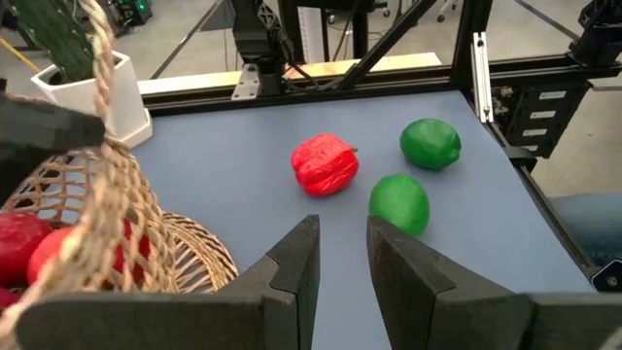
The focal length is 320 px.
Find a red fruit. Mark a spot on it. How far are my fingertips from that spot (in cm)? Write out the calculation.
Where the fingertips would meet: at (342, 233), depth ≈ 11.0 cm
Red fruit: at (326, 163), depth ≈ 40.1 cm
Ahead = object depth - fingertip depth = 40.1 - 11.0 = 29.1 cm
Right of the fingertips ≈ 0.6 cm
Down from the fingertips ≈ -3.7 cm
Straight-line distance = √(ahead² + right² + down²) = √(29.1² + 0.6² + (-3.7)²) = 29.3 cm
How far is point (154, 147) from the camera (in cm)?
56.5
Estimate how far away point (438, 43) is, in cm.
284.8
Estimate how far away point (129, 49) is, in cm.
350.9
